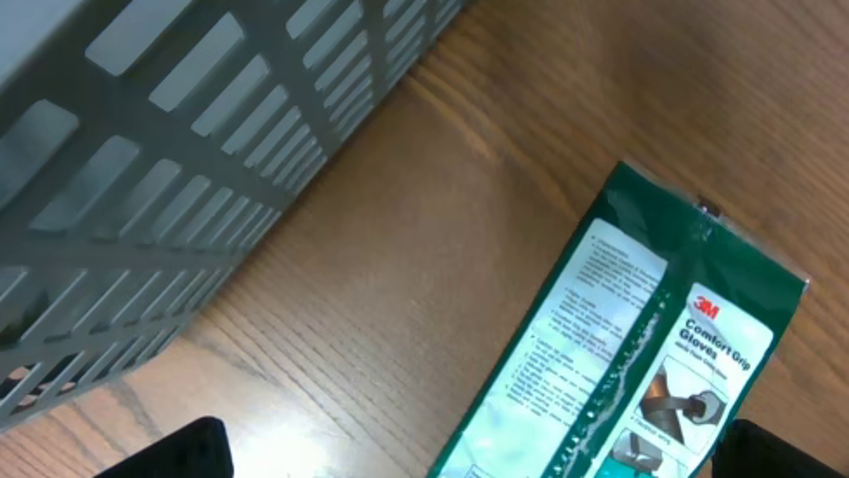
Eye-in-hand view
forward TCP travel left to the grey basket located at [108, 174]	2.0 inches.
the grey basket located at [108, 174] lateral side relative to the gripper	Left.
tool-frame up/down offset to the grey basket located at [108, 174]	1.3 inches up.
